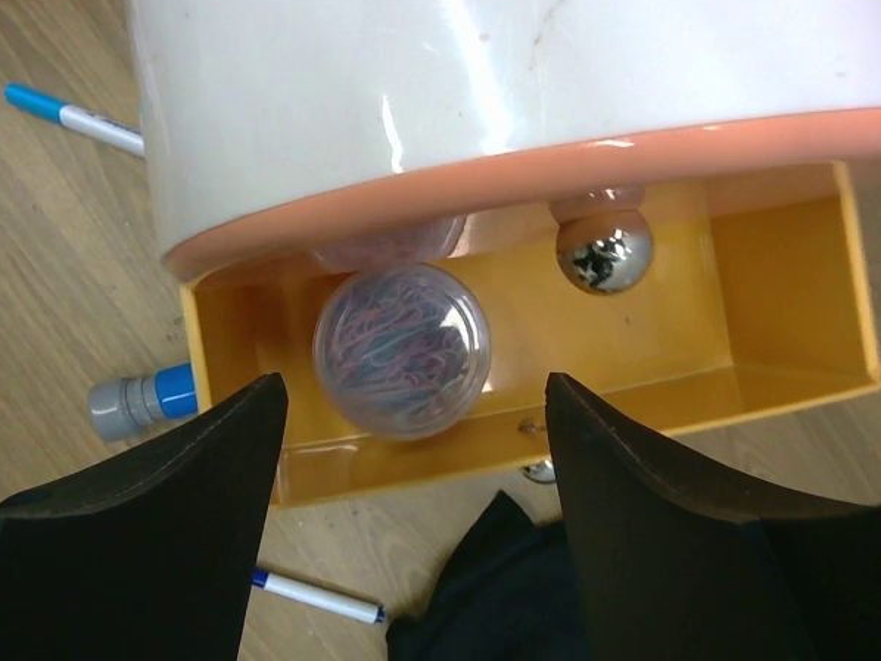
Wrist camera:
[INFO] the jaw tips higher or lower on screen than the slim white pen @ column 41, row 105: lower
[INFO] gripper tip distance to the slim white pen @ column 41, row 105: 29.1cm
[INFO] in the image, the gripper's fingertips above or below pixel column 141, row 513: above
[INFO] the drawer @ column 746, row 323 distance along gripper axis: 7.2cm
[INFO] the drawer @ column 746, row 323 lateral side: right
